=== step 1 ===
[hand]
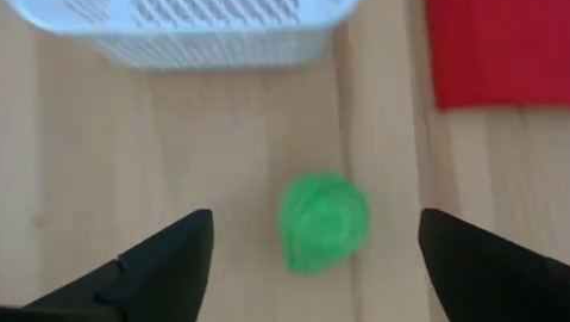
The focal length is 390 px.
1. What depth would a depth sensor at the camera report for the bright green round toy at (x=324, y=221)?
around 20.1 cm
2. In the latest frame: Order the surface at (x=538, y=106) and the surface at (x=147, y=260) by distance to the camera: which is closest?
the surface at (x=147, y=260)
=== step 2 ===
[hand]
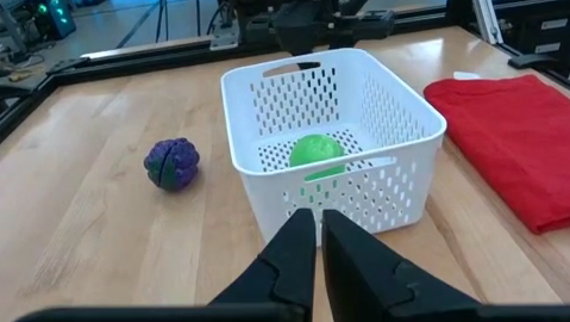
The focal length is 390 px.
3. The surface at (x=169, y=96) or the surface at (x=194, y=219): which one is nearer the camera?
the surface at (x=194, y=219)
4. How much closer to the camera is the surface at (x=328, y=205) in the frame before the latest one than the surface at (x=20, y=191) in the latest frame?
20.8 cm
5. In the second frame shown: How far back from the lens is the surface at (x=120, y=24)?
around 375.2 cm
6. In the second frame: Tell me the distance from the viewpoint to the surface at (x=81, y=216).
around 36.2 cm
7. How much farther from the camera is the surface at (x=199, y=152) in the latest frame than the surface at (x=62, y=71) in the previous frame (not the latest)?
20.1 cm
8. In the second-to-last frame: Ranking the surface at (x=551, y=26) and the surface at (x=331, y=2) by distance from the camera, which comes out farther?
the surface at (x=551, y=26)
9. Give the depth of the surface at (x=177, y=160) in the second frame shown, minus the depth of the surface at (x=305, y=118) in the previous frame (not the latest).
12.6 cm
